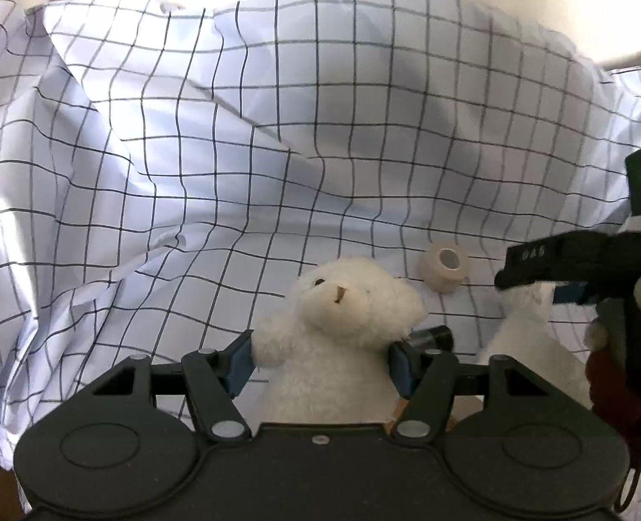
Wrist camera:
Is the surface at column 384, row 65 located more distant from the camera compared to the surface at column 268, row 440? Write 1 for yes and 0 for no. 1
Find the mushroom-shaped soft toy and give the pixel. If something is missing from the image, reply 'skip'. skip
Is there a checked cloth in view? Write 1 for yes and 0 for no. 1
